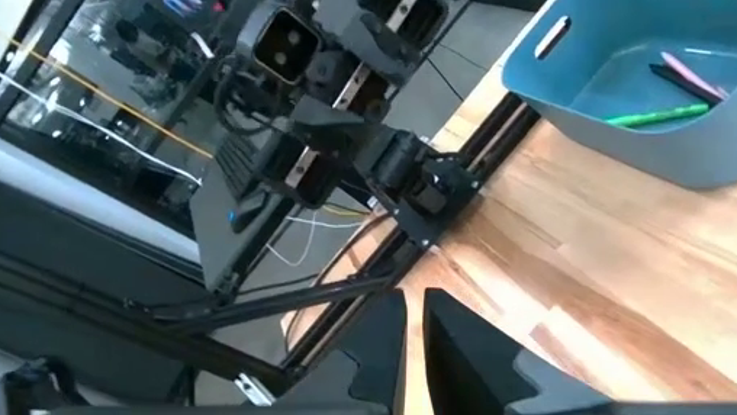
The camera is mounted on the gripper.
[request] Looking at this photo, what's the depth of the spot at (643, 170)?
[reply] It's roughly 19.6 inches from the lens.
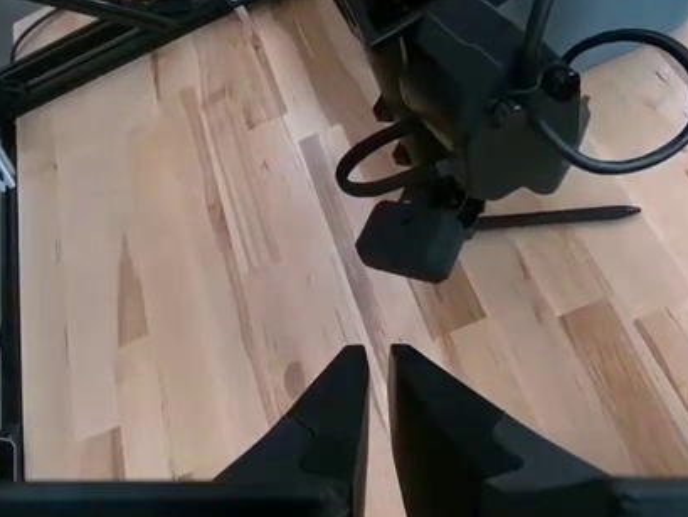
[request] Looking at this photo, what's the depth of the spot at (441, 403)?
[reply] It's roughly 3.1 inches from the lens.
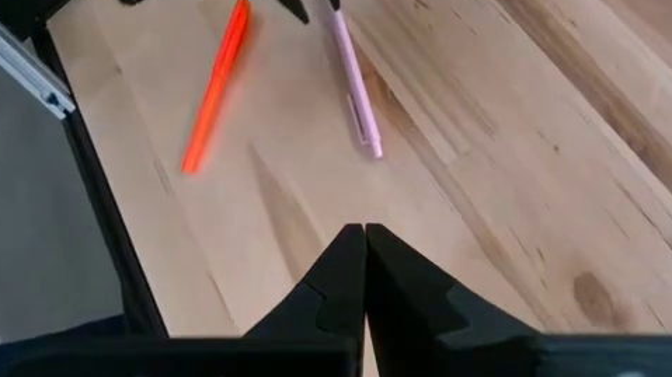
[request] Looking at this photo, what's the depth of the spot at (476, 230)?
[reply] It's roughly 10.9 inches from the lens.
